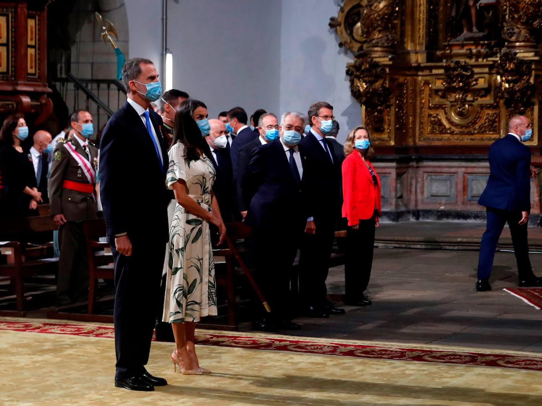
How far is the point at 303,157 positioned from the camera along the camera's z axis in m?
14.8

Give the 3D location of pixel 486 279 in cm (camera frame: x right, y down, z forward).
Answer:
(193, 68, 1783)

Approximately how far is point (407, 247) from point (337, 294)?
27.0 ft

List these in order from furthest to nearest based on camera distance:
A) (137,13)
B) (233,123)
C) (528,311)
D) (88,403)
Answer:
(137,13)
(233,123)
(528,311)
(88,403)

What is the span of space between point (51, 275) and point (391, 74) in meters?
11.4

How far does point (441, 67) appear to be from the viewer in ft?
101

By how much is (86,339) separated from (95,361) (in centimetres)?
147

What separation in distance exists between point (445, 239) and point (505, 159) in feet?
22.5

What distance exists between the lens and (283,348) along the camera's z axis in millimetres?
12430

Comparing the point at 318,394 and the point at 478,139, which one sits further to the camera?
the point at 478,139

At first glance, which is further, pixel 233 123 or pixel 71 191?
pixel 233 123

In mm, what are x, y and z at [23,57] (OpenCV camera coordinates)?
(-3183, -1877, 25512)

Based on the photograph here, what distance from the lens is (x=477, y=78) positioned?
30.2m

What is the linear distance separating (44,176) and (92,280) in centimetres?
688

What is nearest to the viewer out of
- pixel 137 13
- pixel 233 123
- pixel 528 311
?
pixel 528 311

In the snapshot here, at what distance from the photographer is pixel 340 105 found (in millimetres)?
33845

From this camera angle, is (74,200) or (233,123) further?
(233,123)

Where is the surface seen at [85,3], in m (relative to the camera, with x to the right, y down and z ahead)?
(-2.77, -2.98, 29.67)

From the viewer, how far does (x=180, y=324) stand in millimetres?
10999

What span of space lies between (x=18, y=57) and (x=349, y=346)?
45.2 feet

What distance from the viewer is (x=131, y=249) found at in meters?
10.2

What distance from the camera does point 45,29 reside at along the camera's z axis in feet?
86.1

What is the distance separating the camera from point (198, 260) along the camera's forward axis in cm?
1109
